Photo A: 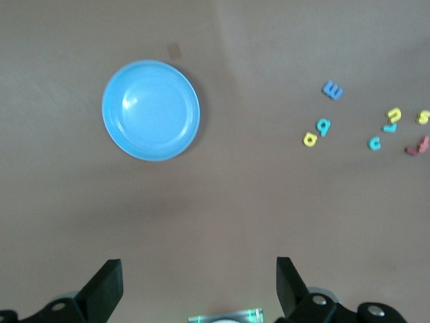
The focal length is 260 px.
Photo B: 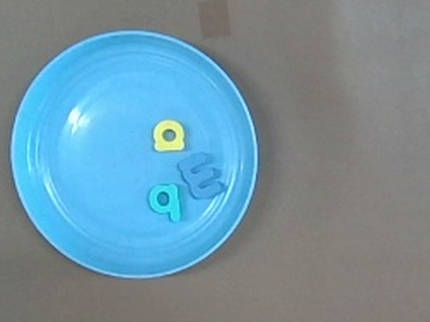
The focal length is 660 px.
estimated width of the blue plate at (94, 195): 19.8 cm
